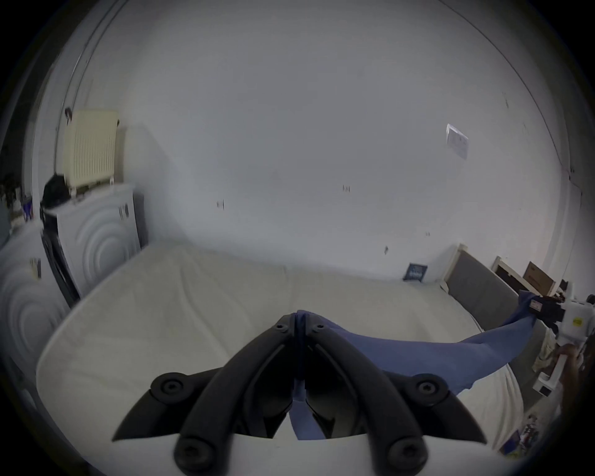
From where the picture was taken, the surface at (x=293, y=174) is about 0.836 metres away.
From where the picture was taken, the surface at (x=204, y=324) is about 0.500 metres away.
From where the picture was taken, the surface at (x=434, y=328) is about 0.607 metres away.
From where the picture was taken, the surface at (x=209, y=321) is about 0.517 metres away.
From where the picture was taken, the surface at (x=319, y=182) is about 0.848 metres away.
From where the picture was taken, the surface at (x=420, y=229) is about 0.921 metres away.
